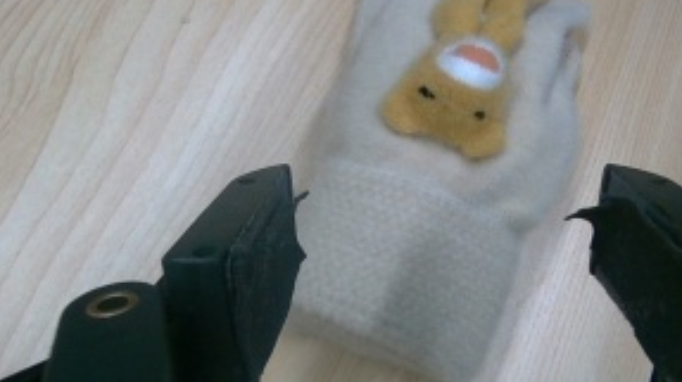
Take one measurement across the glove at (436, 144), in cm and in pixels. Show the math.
Actual size: about 8.9 cm
Edge pixels: (326, 108), (563, 186)
Size in the image = sqrt((563 - 326)^2 + (186 - 108)^2) = 250 px
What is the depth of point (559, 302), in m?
0.204
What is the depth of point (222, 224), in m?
0.083
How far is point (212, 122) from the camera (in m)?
0.205
